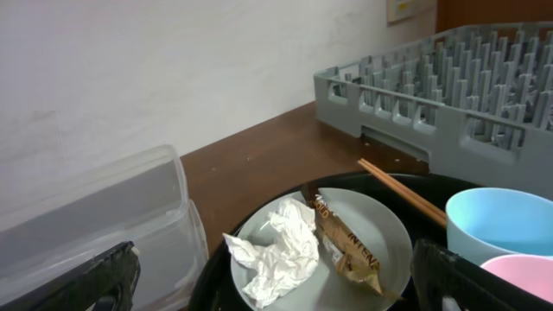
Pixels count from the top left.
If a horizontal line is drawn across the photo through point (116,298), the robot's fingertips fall above it.
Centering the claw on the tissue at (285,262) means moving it 0 in to the right and 6 in down.
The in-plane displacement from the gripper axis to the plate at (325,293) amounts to 2 in to the right and 6 in down.
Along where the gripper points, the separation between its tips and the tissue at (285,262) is 5 in.
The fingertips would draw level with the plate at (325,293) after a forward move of 4 in.
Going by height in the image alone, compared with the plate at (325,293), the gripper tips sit higher.
